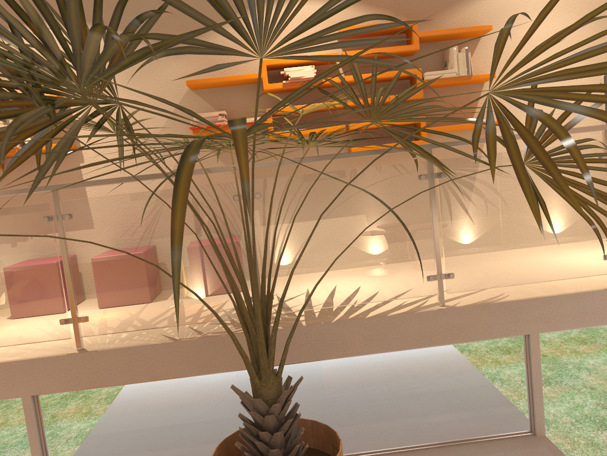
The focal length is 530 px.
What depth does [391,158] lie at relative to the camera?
4241 mm

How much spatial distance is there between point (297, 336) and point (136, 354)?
2.85 ft

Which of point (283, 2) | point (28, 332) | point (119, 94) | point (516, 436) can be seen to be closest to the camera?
point (283, 2)

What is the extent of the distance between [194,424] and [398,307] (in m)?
1.31

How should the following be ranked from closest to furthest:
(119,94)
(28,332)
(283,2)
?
(283,2), (28,332), (119,94)

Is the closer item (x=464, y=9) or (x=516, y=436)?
(x=516, y=436)

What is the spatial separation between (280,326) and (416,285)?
2.55 feet

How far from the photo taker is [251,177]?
13.8 ft

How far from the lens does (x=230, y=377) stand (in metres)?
2.90

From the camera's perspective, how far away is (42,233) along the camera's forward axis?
2.76 metres

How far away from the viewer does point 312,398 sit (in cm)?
293

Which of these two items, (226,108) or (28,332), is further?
(226,108)

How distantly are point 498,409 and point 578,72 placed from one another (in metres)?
2.18

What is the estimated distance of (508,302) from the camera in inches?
114

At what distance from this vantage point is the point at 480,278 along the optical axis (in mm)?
2899

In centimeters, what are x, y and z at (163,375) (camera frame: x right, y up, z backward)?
(-75, -79, -284)

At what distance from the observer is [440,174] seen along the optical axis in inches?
111

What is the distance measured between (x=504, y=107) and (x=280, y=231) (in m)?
1.57

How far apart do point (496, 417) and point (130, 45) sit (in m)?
2.68

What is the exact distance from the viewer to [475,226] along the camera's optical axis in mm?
2869

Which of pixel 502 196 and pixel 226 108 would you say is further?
pixel 226 108

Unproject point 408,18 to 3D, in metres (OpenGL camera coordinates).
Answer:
(0.82, 1.64, -4.14)

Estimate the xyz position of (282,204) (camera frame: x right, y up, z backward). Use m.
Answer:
(-0.10, 0.11, -2.46)
